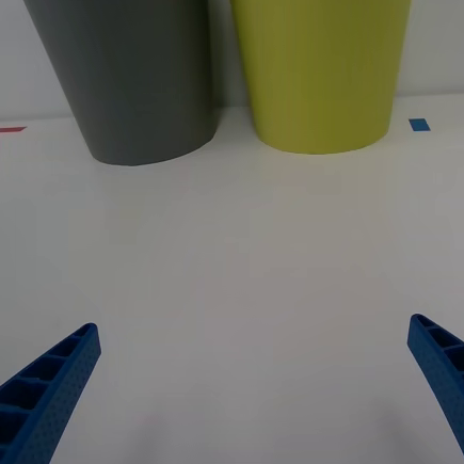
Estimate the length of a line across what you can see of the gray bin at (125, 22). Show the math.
True span ~ 16.3 cm
Edge pixels: (44, 44), (208, 33)
Span in pixels = sqrt((208 - 44)**2 + (44 - 33)**2) = 164 px
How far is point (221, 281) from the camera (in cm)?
29.2
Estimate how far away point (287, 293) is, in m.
0.28
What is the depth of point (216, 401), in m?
0.21
